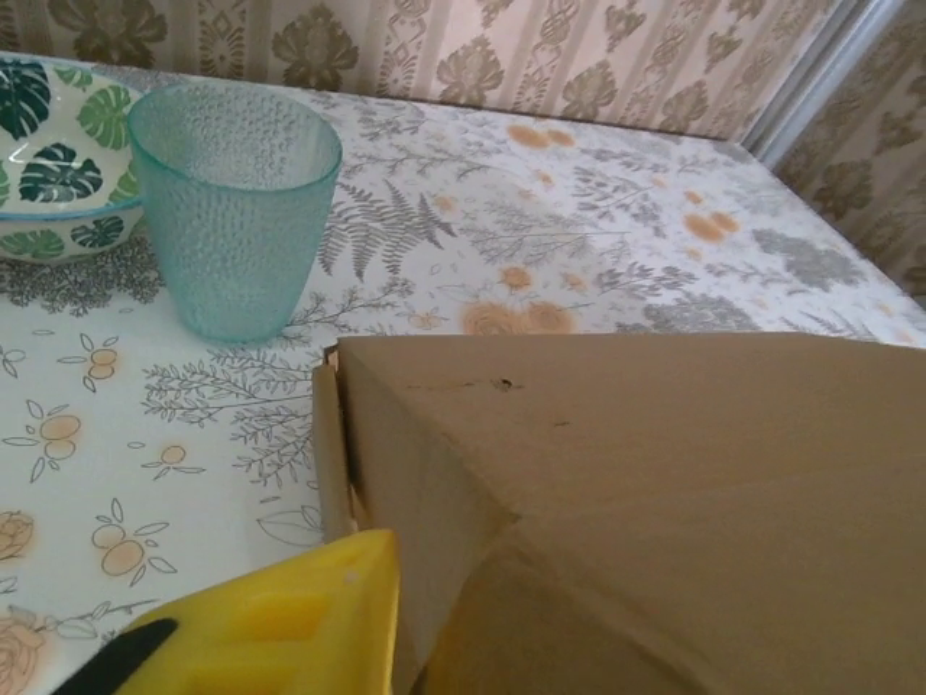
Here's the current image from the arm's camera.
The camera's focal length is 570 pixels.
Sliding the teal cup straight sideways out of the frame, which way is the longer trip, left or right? right
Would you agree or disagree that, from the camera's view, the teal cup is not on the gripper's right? agree
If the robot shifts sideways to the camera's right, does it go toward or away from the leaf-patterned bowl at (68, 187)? away from
